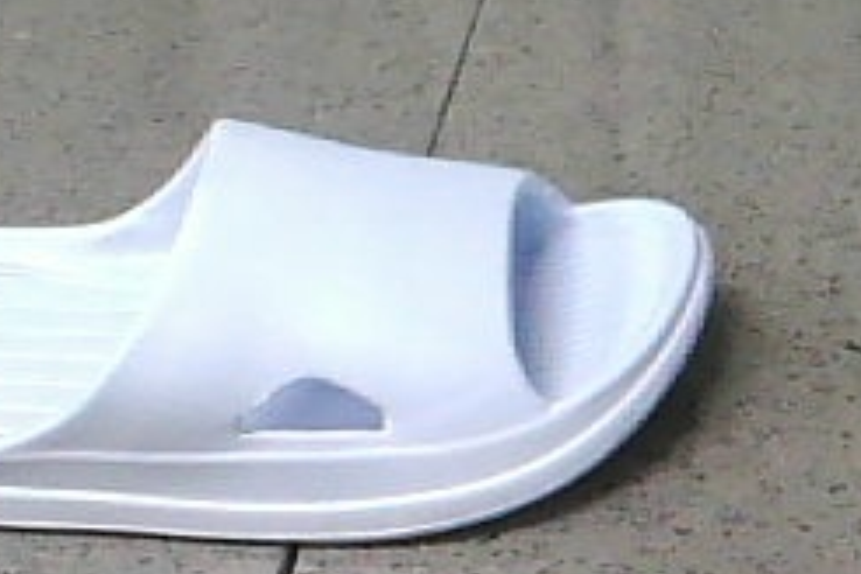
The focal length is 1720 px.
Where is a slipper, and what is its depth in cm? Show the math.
Position in the image: (327, 344)
Edge pixels: (192, 532), (215, 123)
Size in pixels = √((215 - 192)² + (532 - 123)²) = 410 px
Actual size ≈ 9.7 cm
Depth = focal length · actual size / size in pixels = 1720 · 9.7 / 410 = 40.7 cm
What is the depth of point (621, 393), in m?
0.38
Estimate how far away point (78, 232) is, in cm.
42.5
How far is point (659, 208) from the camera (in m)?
0.42
